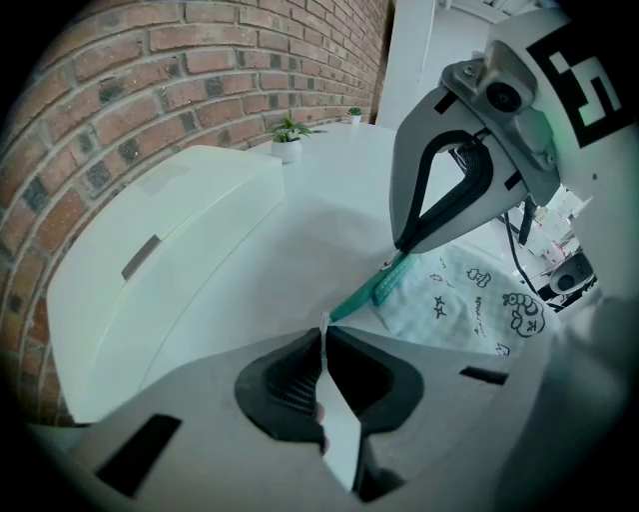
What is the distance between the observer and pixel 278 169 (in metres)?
0.16

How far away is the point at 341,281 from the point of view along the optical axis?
13.4 cm

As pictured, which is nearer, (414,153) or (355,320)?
(414,153)

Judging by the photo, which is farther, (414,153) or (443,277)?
(443,277)

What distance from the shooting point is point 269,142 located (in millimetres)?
361

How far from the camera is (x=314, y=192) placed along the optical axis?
21.1cm

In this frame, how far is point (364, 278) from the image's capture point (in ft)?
0.45

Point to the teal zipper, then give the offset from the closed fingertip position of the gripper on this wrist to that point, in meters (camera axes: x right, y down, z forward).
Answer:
(364, 295), offset (0.025, -0.024, -0.003)

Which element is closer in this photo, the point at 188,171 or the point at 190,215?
the point at 190,215

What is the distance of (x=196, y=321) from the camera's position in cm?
10.2

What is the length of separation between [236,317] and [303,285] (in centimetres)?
6.3

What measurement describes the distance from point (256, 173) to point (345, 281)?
0.14 meters

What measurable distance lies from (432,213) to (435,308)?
2.83 inches

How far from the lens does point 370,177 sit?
0.822 feet

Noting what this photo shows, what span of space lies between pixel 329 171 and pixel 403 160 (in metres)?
0.20

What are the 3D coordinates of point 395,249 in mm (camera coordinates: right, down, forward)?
(84, -6, 157)

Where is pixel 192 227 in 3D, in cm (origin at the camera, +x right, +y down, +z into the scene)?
(-9.6, -2.1, 9.2)

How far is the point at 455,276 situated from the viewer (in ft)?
0.40
